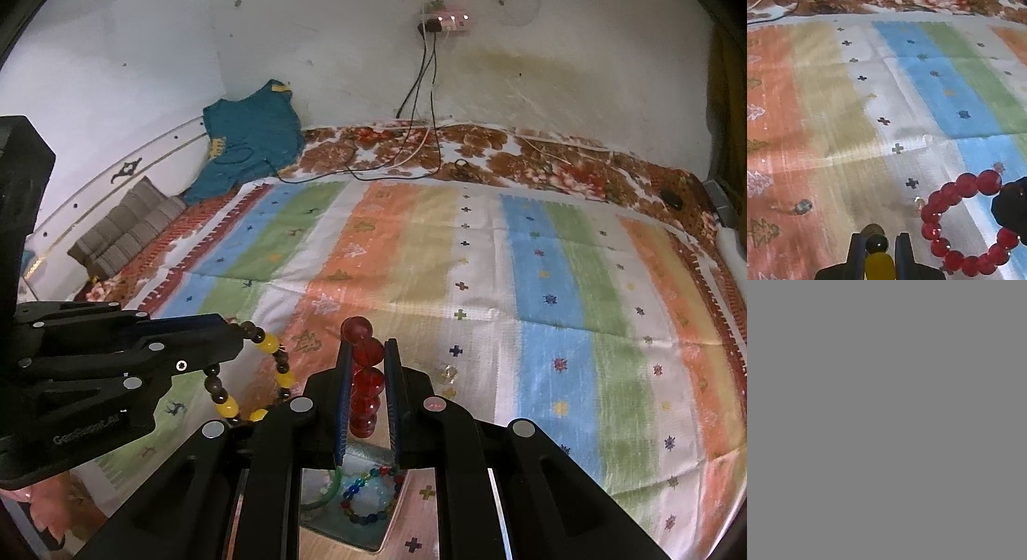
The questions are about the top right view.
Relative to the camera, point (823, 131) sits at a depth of 430 millimeters.
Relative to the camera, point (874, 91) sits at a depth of 507 millimeters.
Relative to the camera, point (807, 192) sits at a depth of 360 millimeters.
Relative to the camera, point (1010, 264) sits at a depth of 327 millimeters.
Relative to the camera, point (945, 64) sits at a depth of 612 millimeters.
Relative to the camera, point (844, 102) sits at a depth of 479 millimeters.
